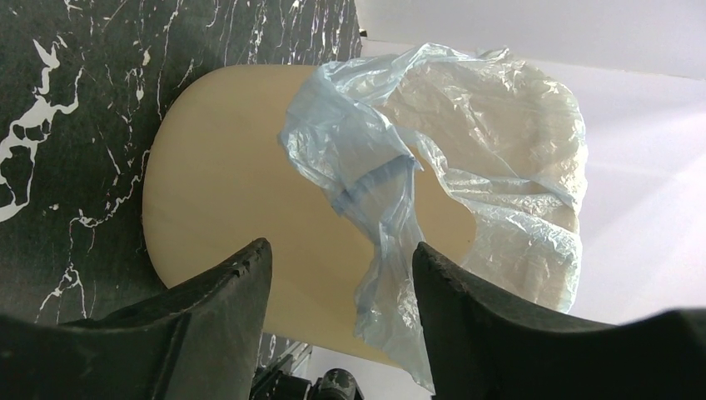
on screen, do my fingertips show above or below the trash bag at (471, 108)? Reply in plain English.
In the shot, the fingertips are below the trash bag at (471, 108).
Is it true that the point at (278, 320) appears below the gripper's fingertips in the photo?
Yes.
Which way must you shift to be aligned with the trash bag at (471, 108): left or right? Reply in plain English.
For the trash bag, it's right.
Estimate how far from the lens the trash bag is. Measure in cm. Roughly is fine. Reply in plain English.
I'd estimate 19 cm.
